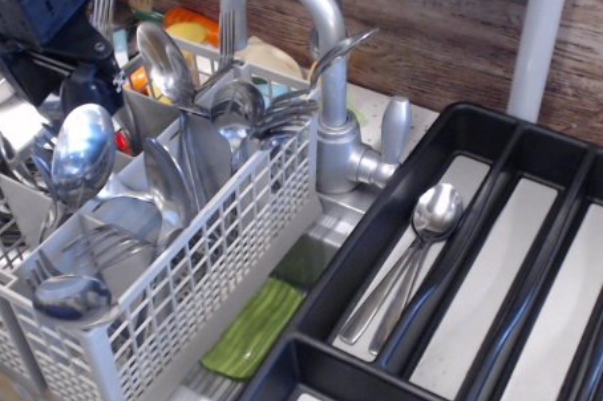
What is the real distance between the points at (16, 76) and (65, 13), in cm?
6.2
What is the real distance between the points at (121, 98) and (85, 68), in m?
0.045
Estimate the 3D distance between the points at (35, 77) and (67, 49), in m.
0.073
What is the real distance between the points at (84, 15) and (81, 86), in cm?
4.1
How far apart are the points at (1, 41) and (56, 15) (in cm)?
5.1
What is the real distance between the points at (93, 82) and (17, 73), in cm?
6.5
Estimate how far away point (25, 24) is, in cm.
43.1
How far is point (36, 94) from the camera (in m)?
0.506
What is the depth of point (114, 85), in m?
0.452
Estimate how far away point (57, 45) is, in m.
0.441
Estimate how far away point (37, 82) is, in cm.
50.4
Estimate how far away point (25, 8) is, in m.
0.421
